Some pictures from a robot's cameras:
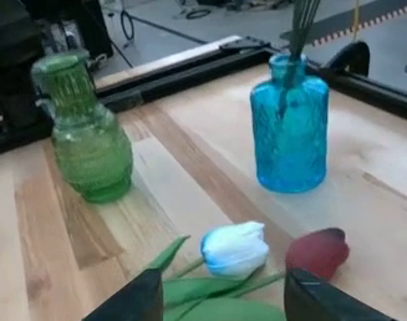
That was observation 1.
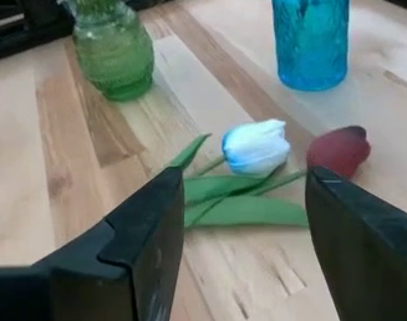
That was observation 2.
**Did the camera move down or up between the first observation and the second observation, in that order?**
Down.

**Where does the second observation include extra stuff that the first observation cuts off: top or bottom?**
Bottom.

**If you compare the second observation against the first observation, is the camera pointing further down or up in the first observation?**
Up.

